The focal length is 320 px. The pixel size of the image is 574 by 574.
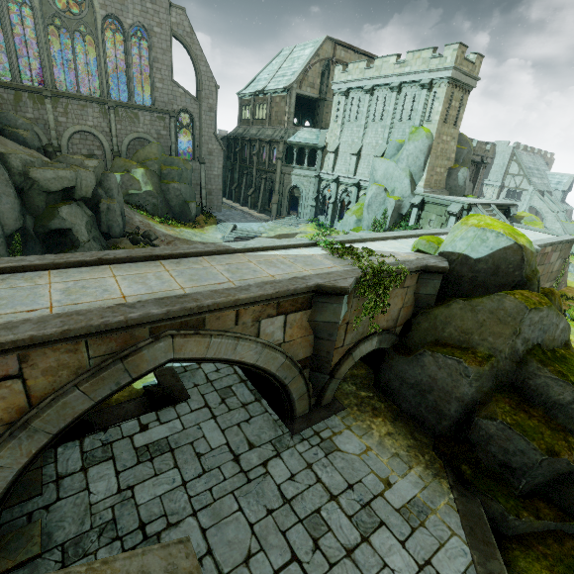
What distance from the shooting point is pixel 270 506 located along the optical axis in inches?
315

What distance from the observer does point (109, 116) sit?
31.4 metres

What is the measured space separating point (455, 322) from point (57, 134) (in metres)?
36.4

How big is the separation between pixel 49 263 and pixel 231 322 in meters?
4.76

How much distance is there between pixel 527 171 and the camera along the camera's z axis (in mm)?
57156

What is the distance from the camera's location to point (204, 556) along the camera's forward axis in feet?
22.8

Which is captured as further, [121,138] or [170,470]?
[121,138]

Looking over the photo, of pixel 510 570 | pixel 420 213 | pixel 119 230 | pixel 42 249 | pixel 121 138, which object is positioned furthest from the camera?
pixel 121 138

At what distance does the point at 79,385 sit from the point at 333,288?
5.99m

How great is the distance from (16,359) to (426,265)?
11.4m

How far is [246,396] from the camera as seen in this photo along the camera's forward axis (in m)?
11.4

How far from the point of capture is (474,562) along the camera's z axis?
284 inches

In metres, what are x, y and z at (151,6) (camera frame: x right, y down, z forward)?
(-12.73, -26.53, 30.11)

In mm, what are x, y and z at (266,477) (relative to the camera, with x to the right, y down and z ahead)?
(-542, 5185, 8698)

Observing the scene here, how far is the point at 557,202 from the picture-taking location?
6034 cm

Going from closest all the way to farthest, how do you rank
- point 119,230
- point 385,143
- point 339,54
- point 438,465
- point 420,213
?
point 438,465 → point 119,230 → point 420,213 → point 385,143 → point 339,54

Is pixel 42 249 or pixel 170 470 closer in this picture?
pixel 170 470

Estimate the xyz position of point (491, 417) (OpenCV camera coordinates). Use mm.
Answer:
(5937, 3773, 9037)

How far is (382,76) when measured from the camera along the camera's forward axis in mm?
28622

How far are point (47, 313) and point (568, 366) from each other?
13.3 meters

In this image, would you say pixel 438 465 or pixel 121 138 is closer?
pixel 438 465

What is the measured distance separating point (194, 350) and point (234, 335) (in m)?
0.96

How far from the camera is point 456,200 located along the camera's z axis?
24.2 m
